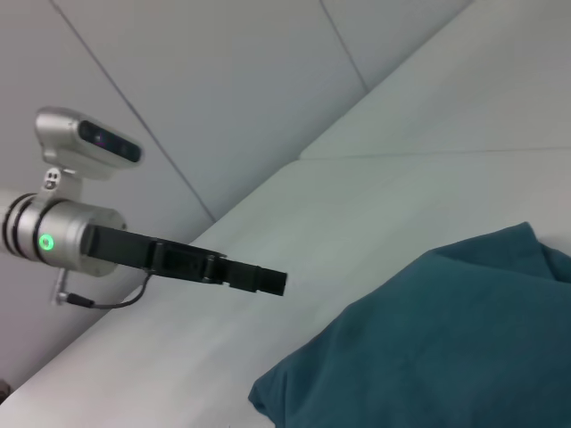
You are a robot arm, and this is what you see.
depth of pixel (169,230)	92 cm
depth of pixel (364,96)	105 cm
depth of pixel (150,106)	87 cm
depth of pixel (102,359)	71 cm
depth of pixel (538,248)	40 cm
